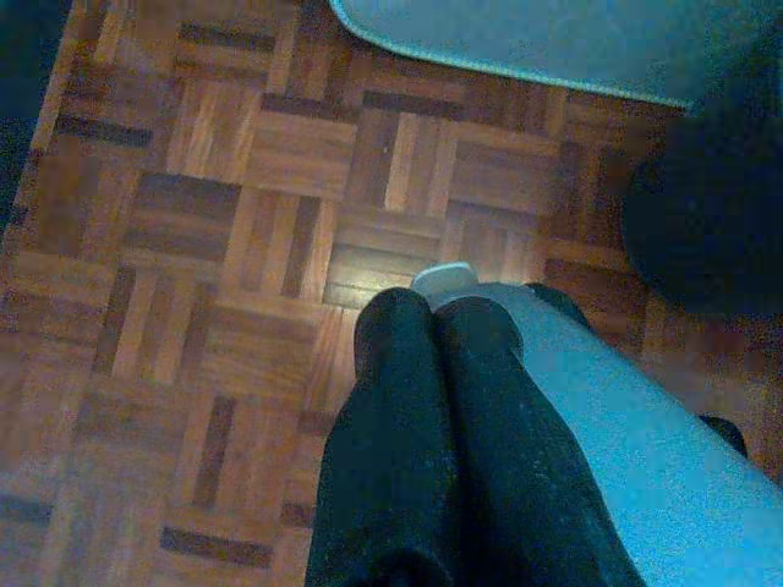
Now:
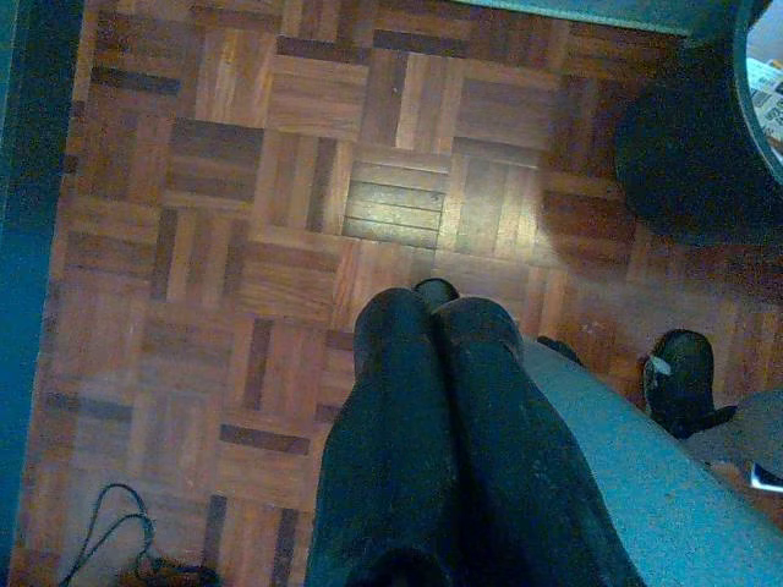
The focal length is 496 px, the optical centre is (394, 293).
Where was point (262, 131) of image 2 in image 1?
[239, 187]
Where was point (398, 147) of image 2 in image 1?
[386, 208]
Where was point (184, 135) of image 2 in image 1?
[151, 188]
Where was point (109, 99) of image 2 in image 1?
[72, 149]
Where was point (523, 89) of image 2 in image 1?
[520, 154]
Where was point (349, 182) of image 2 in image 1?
[332, 245]
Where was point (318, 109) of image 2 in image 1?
[302, 166]
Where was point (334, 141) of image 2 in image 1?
[317, 200]
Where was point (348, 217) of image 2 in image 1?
[329, 282]
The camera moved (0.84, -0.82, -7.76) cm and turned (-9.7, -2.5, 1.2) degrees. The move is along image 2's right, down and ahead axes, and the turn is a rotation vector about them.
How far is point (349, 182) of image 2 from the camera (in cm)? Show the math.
Match in image 1: (332, 245)
Lens distortion: small
Corrected for the turn = (332, 245) rotated by (9.7, 2.5, -1.2) degrees = (350, 160)
Disparity in y = 160 - 182 = -22 px
Pixels from centre = 160 - 293 = -133 px
Depth = (focal length * move down - pixels from centre * move ahead) / disparity = (496 * (-0.82) - (-133) * (-7.76)) / (-22) = (-406.72 - 1032.08) / (-22) = -1438.8 / (-22) = 65.4 cm
